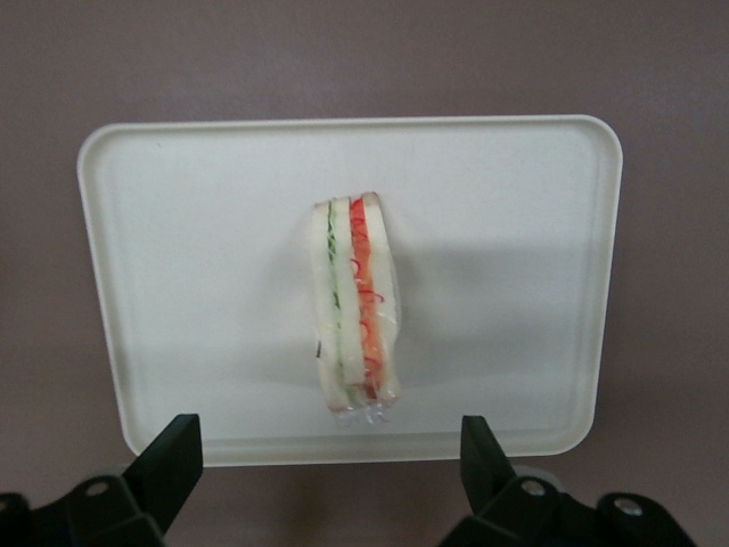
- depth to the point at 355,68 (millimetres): 299
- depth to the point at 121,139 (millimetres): 305
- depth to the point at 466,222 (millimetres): 324
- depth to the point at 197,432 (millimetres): 147
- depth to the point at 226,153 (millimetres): 309
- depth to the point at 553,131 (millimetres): 310
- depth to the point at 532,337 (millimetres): 347
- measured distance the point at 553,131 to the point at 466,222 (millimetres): 87
